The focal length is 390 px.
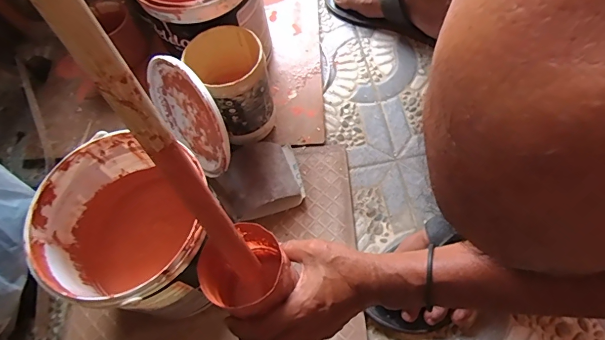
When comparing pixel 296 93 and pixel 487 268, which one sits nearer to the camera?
pixel 487 268

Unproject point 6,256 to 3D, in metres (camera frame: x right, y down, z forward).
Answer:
(-0.353, 0.103, 0.469)

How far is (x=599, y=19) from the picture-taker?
8.0 cm

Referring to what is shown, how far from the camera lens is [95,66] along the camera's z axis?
0.22m

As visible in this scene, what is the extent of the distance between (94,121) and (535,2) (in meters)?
0.70

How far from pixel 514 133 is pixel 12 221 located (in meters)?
0.56

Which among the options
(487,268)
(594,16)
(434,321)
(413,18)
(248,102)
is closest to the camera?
(594,16)

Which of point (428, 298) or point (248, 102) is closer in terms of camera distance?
point (428, 298)

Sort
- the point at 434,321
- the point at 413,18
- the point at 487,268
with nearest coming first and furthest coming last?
the point at 487,268, the point at 434,321, the point at 413,18

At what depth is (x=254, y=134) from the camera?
601 millimetres

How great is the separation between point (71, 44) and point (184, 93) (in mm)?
319

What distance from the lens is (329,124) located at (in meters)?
0.63

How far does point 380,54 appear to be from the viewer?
0.69 metres

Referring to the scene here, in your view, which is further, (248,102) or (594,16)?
(248,102)

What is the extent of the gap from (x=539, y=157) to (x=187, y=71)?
448 millimetres

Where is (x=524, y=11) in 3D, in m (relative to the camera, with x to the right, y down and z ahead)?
(0.050, -0.036, 0.089)

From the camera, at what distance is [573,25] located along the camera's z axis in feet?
0.27

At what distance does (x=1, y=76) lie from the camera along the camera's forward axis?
748 millimetres

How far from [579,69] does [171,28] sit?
55.1 centimetres

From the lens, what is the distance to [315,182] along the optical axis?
58.4 cm

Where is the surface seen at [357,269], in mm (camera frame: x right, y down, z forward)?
(55, 99, 389)

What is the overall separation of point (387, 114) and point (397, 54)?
12.4 cm

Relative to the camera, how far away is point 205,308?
0.51m
